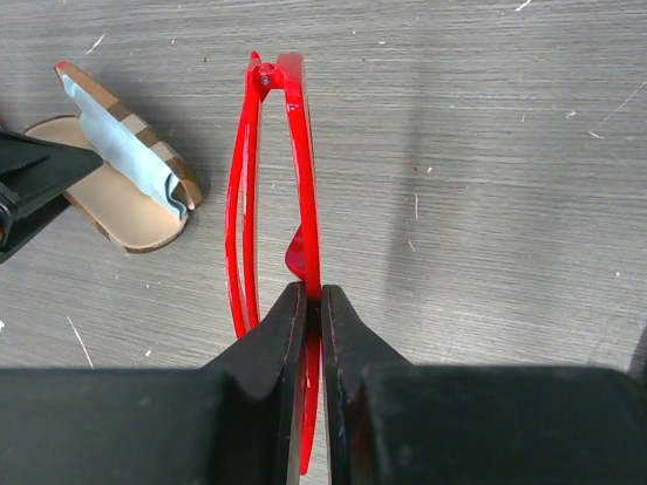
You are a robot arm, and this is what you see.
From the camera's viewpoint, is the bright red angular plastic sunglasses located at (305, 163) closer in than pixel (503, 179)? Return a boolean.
True

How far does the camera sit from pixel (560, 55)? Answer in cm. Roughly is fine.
27 cm from the camera.

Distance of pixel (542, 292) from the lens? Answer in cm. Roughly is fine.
Around 28 cm.

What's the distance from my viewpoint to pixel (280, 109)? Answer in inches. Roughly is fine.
Close to 13 in.

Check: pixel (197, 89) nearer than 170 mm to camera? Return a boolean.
False

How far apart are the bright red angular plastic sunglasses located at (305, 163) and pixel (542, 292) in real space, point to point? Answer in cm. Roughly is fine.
My estimate is 22 cm.

